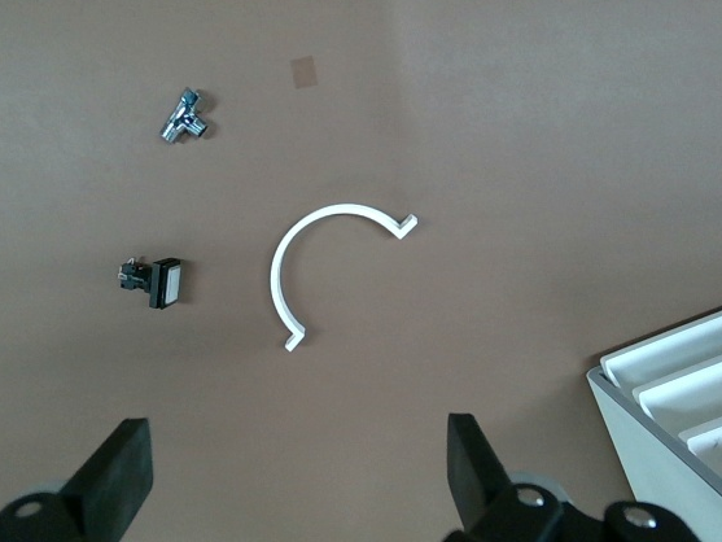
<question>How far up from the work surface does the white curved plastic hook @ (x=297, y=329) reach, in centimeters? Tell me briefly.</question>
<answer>It stands 2.1 cm high.</answer>
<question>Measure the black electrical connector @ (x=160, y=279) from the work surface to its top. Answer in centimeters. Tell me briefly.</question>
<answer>Its top is 3.3 cm up.</answer>
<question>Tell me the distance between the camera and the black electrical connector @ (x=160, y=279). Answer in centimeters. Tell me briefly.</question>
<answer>52.4 cm or so.</answer>
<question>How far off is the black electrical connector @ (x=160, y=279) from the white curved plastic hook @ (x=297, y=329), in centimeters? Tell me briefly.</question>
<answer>Around 15.4 cm.</answer>
